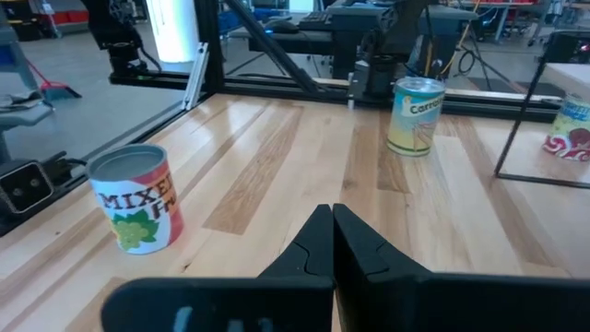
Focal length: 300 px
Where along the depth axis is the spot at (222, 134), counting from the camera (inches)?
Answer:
Depth: 19.7 inches.
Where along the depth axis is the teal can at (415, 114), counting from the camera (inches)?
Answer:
Depth: 16.1 inches.
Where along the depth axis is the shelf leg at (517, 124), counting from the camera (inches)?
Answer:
Depth: 14.1 inches.
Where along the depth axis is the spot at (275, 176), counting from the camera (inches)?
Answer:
Depth: 15.5 inches.
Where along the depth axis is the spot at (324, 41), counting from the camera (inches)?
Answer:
Depth: 39.0 inches.
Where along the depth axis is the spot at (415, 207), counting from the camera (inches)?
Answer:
Depth: 13.5 inches.
